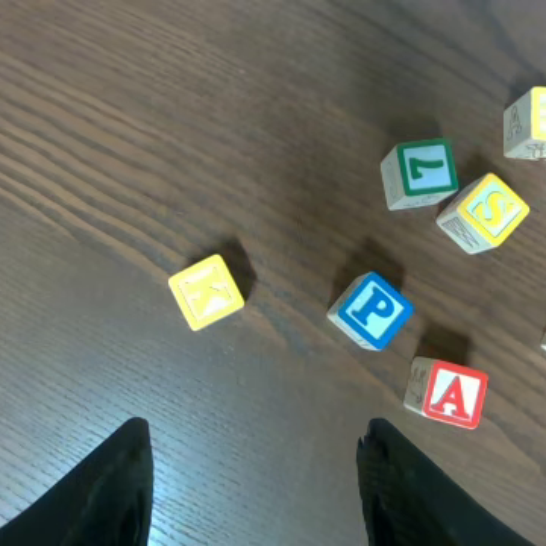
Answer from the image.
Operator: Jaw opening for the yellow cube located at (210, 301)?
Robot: Approx. 3.1 cm
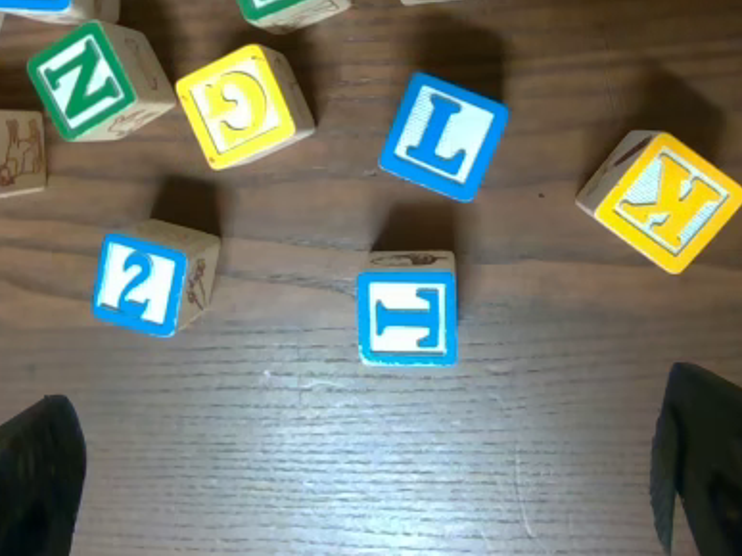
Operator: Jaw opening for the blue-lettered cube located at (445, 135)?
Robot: Approx. 2.9 cm
